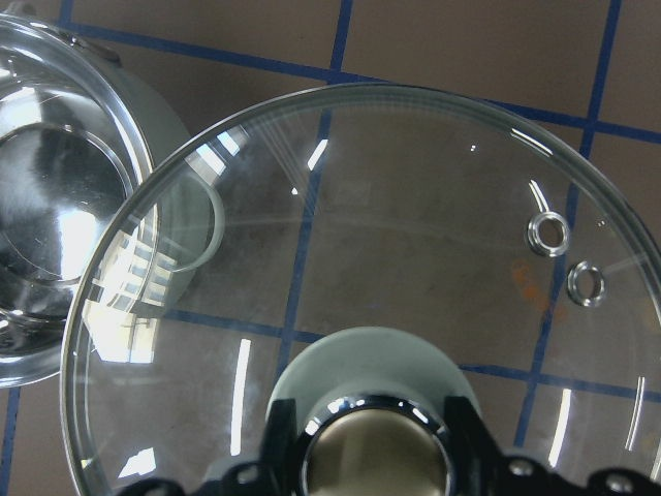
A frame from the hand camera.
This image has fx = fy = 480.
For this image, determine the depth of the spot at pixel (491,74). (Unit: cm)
42 cm.
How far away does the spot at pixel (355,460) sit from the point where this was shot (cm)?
13 cm.
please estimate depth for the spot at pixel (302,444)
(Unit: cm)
14 cm.
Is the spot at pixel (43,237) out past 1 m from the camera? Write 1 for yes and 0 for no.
0
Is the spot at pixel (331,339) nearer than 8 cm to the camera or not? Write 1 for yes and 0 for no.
0
